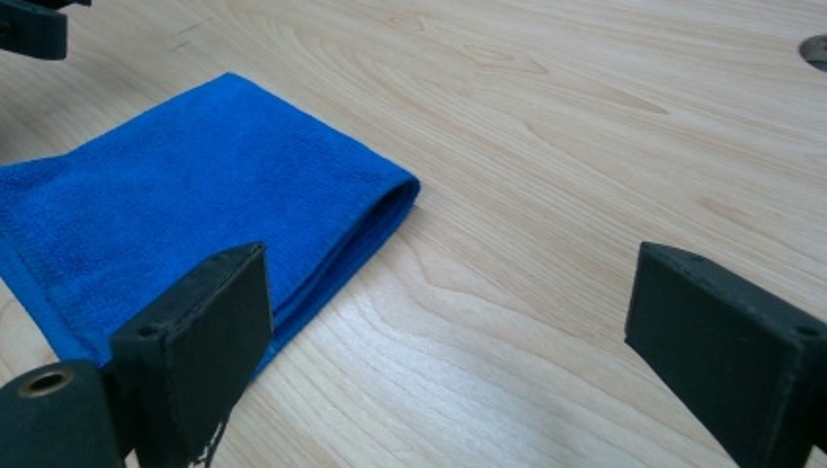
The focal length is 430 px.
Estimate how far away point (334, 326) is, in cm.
16.9
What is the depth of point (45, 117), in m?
0.280
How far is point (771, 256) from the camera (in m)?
0.170
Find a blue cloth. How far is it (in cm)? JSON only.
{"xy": [223, 172], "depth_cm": 20.3}
